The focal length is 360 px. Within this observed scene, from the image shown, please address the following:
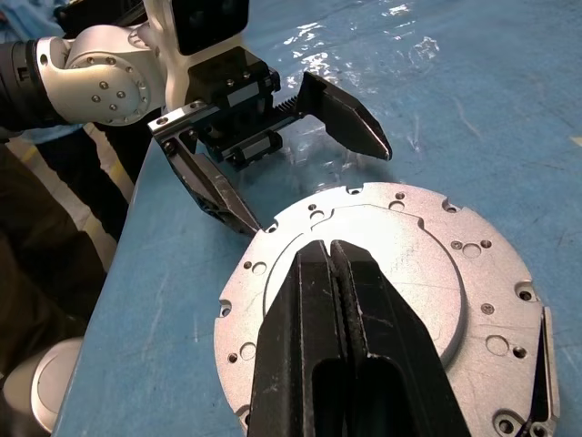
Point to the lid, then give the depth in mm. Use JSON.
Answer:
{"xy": [400, 264], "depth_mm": 108}

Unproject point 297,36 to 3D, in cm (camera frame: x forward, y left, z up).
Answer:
(38.5, -0.9, 19.8)

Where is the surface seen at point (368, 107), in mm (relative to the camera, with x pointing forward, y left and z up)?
(248, -54, 77)

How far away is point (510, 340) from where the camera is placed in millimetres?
90

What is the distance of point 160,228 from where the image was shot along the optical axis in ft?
0.75

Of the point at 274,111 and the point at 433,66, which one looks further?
the point at 433,66

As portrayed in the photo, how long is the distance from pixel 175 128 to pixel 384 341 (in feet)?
0.50

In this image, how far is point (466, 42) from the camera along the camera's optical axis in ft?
0.88

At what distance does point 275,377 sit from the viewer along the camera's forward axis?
0.06 m

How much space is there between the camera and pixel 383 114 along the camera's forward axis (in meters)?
0.24

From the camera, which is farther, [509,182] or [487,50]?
[487,50]

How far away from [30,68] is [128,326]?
18.4 centimetres

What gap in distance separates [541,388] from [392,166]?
0.13 m

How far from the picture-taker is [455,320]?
0.306 ft

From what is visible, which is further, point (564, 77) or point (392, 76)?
point (392, 76)

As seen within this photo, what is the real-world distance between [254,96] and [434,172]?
0.336 feet

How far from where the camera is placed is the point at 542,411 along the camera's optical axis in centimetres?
7.8

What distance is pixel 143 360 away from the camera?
0.16 metres
